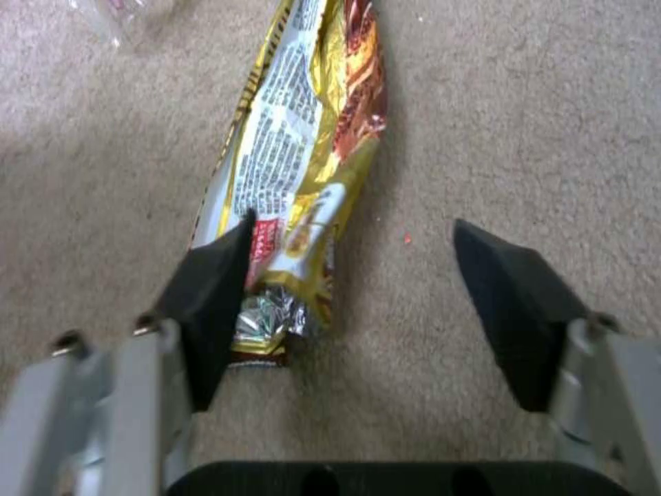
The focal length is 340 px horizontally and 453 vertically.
### I'd like the distance from the camera to the wrapper near x=303, y=158. Measure in centimetres.
About 15.9 cm

### Give the depth of pixel x=360, y=166 relative to the camera. Measure in centimetres.
About 14.9 cm

### How far off is pixel x=348, y=324 from whoever took this picture in centimetres?
About 14.9 cm

### Depth reading at pixel x=494, y=191 in centimetres?
About 15.3 cm

### So which is further, pixel x=401, y=40 or pixel x=256, y=152?
Pixel x=401, y=40

### How far from the camera would you say pixel x=139, y=47 is in centimetres?
About 23.5 cm

### Quick one: depth of pixel x=168, y=257 in centimetres?
About 17.8 cm

### what's the real distance the wrapper near x=303, y=158 to pixel x=401, y=40
Measure in centimetres.
About 8.2 cm

